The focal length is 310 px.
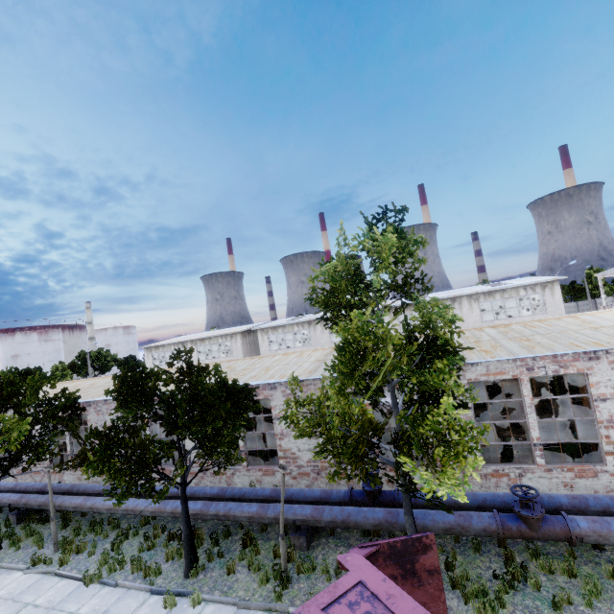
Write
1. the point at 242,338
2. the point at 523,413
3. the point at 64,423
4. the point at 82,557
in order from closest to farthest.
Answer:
the point at 82,557 → the point at 64,423 → the point at 523,413 → the point at 242,338

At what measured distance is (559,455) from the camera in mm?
11648

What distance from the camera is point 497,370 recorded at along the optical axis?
11250 mm

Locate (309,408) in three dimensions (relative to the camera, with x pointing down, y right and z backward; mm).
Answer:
(2779, 66, -8430)

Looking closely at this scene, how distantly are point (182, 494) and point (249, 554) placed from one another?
10.1 feet

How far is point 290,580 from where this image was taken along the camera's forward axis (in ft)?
29.1

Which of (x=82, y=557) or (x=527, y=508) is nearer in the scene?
(x=527, y=508)

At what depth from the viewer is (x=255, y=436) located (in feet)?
68.1

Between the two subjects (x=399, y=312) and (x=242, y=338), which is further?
(x=242, y=338)

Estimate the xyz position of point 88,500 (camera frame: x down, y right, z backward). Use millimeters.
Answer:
(8471, -9564, -13453)

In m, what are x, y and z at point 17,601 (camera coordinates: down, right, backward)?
(9.49, -9.33, -9.91)

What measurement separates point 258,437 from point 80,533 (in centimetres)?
999

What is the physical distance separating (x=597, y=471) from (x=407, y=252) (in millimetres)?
10279

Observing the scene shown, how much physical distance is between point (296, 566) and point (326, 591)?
545cm

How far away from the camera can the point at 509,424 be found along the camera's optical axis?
1719 centimetres

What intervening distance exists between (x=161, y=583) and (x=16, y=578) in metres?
6.08

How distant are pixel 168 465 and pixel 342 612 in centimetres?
1471

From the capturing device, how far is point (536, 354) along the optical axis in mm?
10797

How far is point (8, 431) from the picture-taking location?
37.2 feet

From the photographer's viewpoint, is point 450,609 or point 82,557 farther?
point 82,557

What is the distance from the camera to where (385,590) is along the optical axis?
4645mm

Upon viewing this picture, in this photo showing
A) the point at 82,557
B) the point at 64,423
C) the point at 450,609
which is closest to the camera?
the point at 450,609

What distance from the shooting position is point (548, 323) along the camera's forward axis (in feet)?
48.0
